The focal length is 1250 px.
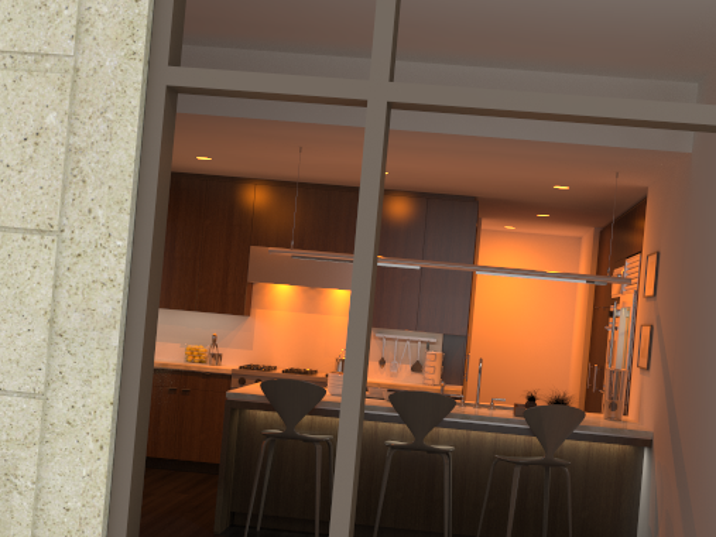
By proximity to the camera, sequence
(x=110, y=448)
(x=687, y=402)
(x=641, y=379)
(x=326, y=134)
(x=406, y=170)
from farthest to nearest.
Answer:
(x=406, y=170) → (x=641, y=379) → (x=326, y=134) → (x=687, y=402) → (x=110, y=448)

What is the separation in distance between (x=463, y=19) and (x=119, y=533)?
3291 mm

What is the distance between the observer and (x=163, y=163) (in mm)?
4221

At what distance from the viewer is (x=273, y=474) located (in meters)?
8.28

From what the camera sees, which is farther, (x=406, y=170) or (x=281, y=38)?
(x=406, y=170)

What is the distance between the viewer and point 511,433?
7.84 meters

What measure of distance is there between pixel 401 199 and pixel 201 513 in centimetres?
355

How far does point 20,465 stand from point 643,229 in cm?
634

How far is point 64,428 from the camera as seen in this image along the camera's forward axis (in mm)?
4122

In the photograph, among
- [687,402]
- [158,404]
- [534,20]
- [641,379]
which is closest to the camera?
[534,20]

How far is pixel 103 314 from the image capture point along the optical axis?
13.5 feet

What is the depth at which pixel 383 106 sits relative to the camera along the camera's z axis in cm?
409

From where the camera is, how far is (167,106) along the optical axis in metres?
4.22

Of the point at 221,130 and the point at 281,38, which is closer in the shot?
the point at 281,38

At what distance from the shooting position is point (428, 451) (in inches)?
308

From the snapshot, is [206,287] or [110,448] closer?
[110,448]

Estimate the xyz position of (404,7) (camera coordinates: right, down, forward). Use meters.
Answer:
(0.23, -1.27, 6.17)

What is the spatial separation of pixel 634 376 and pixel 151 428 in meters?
4.22

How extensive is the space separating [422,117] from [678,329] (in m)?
1.94

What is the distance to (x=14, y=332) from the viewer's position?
163 inches

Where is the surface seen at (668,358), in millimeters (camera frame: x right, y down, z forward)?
(1854, 535, 7417)

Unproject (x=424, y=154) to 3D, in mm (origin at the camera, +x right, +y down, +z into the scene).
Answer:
(448, -764, 8462)

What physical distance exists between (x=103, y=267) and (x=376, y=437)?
435 centimetres
